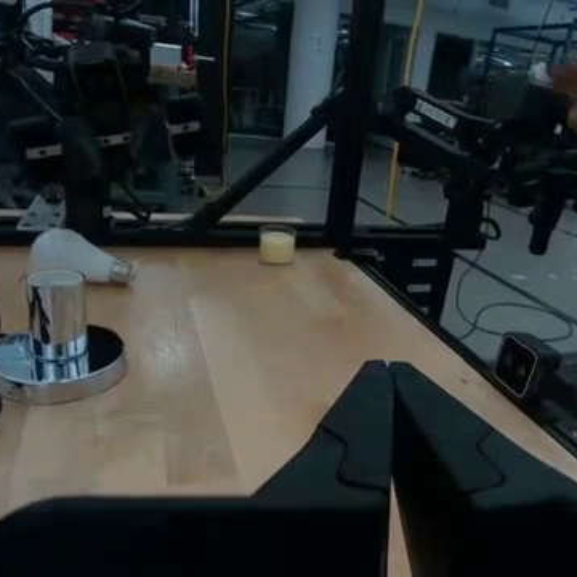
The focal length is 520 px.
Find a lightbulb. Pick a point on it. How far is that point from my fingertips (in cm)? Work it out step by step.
Where the fingertips would meet: at (387, 384), depth ≈ 11.0 cm
Lightbulb: at (63, 250), depth ≈ 53.9 cm
Ahead = object depth − fingertip depth = 53.9 − 11.0 = 42.9 cm
Right of the fingertips ≈ -29.8 cm
Down from the fingertips ≈ -6.4 cm
Distance = √(ahead² + right² + down²) = √(42.9² + (-29.8)² + (-6.4)²) = 52.6 cm
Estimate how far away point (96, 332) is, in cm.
44.1
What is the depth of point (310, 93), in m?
4.77
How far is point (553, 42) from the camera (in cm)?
459.7
